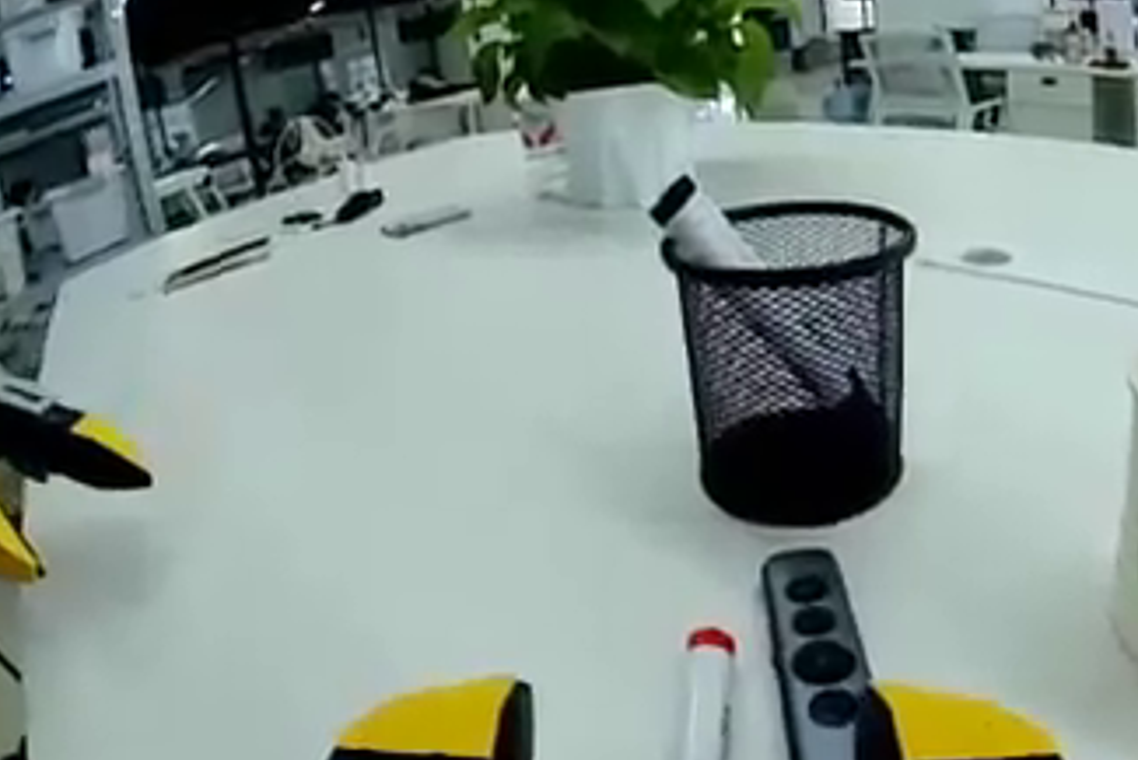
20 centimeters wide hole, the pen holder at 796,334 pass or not Yes.
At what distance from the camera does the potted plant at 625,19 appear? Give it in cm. 63.8 centimeters.
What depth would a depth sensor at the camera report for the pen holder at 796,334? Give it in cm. 23.1 centimeters.
